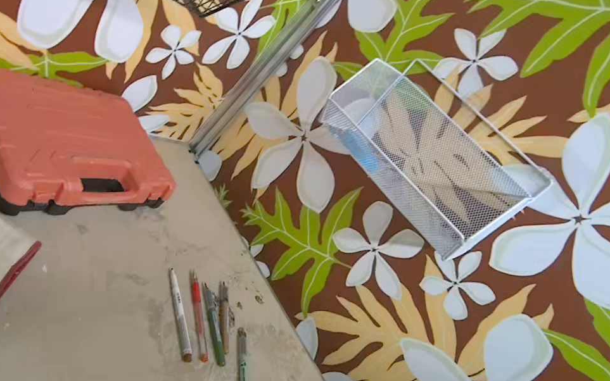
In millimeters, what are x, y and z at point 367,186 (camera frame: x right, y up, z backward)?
(97, 4, -775)

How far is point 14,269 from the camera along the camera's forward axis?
1.238 ft

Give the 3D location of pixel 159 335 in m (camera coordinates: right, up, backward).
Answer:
(-0.179, -0.168, -0.491)

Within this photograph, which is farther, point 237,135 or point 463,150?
point 237,135

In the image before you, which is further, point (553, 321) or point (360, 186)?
point (360, 186)

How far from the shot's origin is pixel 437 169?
729 mm

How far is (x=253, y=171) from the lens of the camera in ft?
2.889

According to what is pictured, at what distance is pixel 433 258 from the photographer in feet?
2.378

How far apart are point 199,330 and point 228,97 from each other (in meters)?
0.482

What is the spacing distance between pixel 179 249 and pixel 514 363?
1.652 feet

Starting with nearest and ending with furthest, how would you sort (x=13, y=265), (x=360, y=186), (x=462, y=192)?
(x=13, y=265), (x=462, y=192), (x=360, y=186)

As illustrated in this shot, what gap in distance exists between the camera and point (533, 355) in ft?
2.183

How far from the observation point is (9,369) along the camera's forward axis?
1.065 feet

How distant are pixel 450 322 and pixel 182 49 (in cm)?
58.7

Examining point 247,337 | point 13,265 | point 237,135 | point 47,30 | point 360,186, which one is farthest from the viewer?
point 237,135

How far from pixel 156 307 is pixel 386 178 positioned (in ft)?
1.180

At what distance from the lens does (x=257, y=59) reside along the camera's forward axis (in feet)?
2.779

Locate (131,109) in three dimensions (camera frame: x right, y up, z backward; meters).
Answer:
(-0.282, 0.124, -0.655)

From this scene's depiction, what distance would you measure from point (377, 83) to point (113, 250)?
465 millimetres

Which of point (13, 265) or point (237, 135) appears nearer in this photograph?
point (13, 265)

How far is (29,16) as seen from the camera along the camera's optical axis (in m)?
0.474

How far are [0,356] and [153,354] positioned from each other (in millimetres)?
175

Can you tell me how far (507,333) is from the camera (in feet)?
2.227
